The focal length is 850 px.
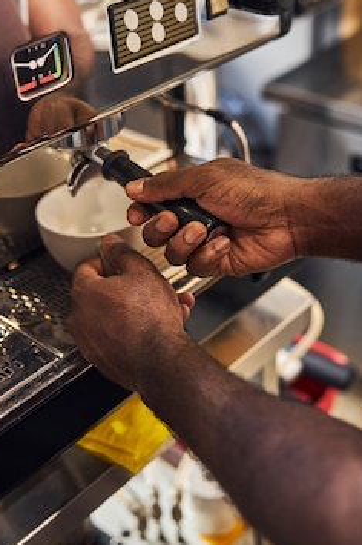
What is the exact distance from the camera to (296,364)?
151 cm

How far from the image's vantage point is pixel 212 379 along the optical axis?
1.83 ft

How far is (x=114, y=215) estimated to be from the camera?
87 centimetres

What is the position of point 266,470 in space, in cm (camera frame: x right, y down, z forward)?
(5, 11, 49)

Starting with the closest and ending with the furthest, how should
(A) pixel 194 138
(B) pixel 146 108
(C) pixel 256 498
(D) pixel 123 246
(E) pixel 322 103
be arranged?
(C) pixel 256 498 → (D) pixel 123 246 → (A) pixel 194 138 → (B) pixel 146 108 → (E) pixel 322 103

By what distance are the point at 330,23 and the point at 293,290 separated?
1.05 meters

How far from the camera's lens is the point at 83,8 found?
2.00 feet

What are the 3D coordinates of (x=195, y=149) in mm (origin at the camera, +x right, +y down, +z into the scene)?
(16, -134, 919)

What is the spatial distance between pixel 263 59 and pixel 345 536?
4.83 feet

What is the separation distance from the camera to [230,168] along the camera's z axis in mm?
780

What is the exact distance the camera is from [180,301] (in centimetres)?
69

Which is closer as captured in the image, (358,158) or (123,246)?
(123,246)

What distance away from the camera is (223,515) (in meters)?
1.16

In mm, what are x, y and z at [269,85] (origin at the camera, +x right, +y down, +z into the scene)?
(176, -374, 1680)

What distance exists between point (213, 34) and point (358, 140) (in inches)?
35.6

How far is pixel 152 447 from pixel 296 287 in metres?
0.29

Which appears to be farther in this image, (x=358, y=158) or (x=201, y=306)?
(x=358, y=158)

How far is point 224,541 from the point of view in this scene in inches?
45.4

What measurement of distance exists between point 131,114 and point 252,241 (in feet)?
1.21

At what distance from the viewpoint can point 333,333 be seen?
184cm

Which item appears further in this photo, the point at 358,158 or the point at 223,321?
the point at 358,158

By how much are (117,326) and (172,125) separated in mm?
336

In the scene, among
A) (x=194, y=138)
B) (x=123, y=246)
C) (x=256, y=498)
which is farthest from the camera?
(x=194, y=138)
